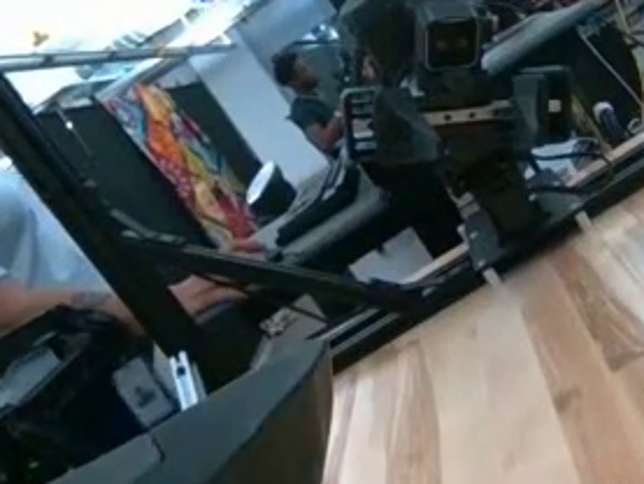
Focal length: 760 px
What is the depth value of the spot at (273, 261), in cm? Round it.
80 centimetres
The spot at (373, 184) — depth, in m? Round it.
1.22 metres
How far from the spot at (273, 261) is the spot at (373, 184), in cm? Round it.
46 centimetres
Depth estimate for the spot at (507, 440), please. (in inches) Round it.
18 inches
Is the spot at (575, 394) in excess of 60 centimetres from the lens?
no
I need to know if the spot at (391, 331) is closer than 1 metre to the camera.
yes
